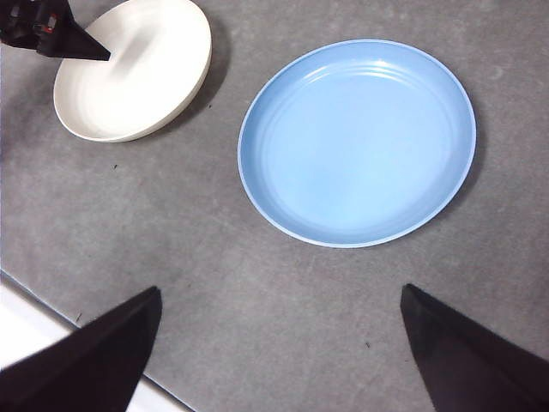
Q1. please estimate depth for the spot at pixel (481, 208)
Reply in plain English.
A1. From the lens, the spot at pixel (481, 208) is about 12.0 inches away.

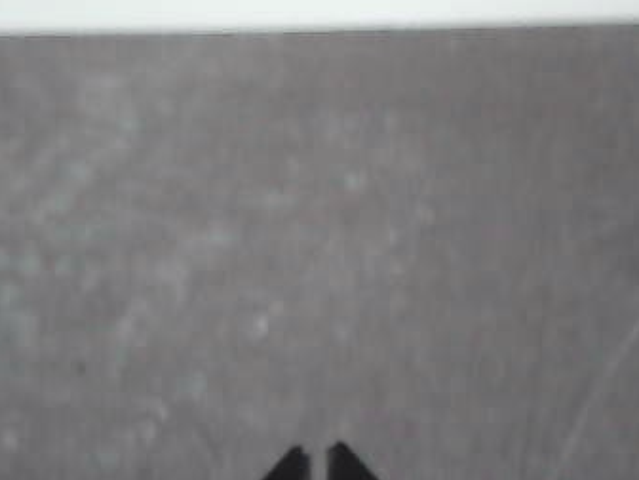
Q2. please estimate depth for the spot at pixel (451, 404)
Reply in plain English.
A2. From the lens, the spot at pixel (451, 404) is about 12.2 inches away.

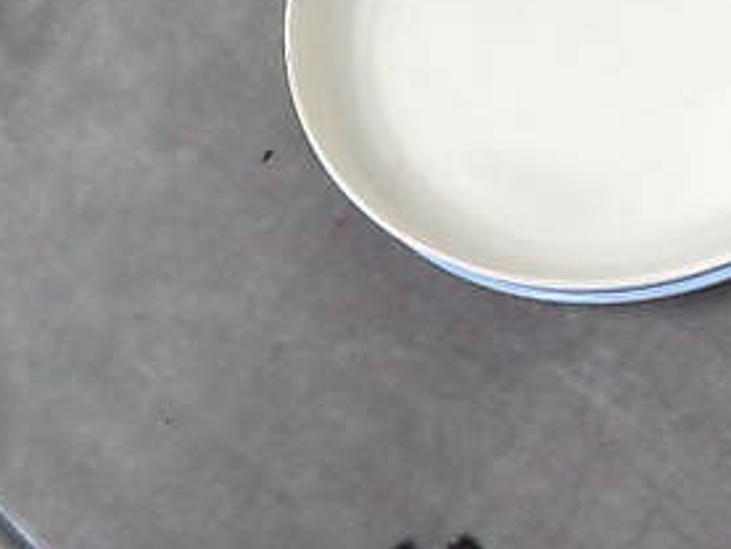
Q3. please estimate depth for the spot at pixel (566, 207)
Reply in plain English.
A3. From the lens, the spot at pixel (566, 207) is about 14.1 inches away.

